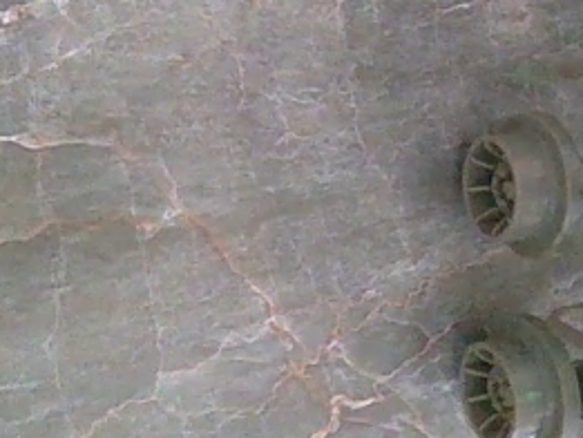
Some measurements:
**distance from camera to the spot at column 141, row 338 (millimetres)? A rough figure will do. Number only.**
206

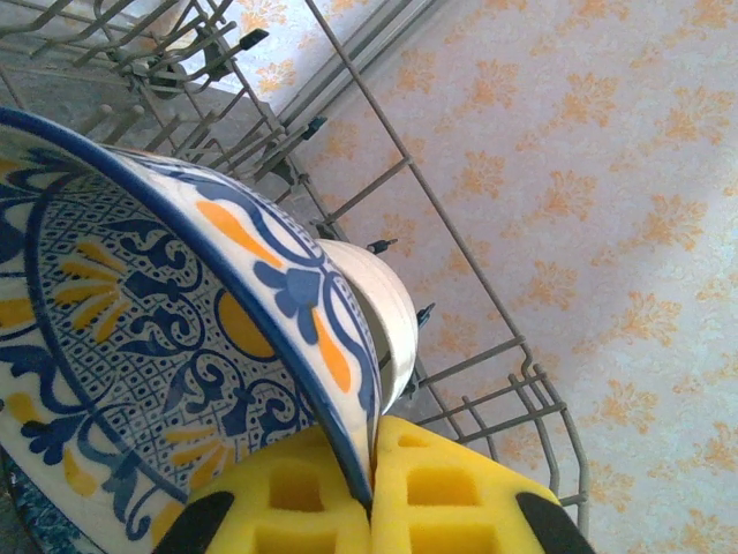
**distance from camera to the spot at column 512, row 479 (millimetres)? A rough figure will do. Number only.**
67

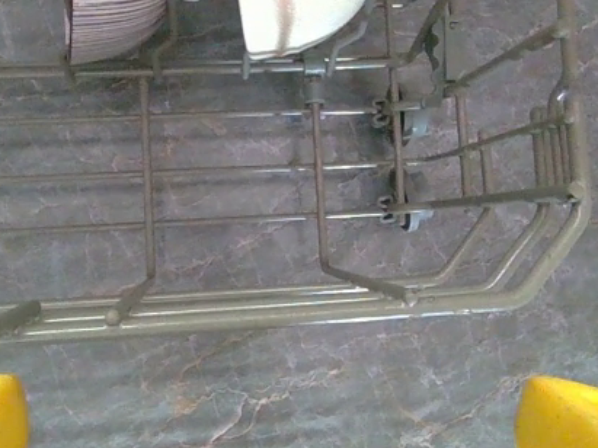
**distance from camera to the spot at column 232, row 258 (millimetres)? A rough figure will do. Number only.**
323

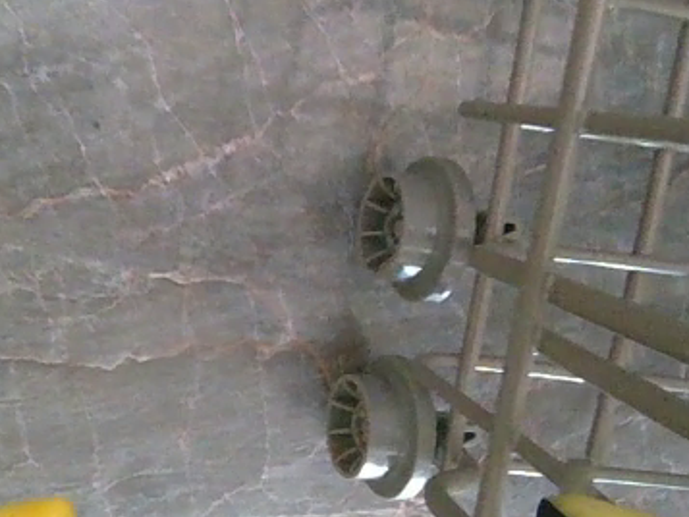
**distance from camera to the spot at column 72, row 62 (millimetres)? A rough figure will do. Number only.**
168

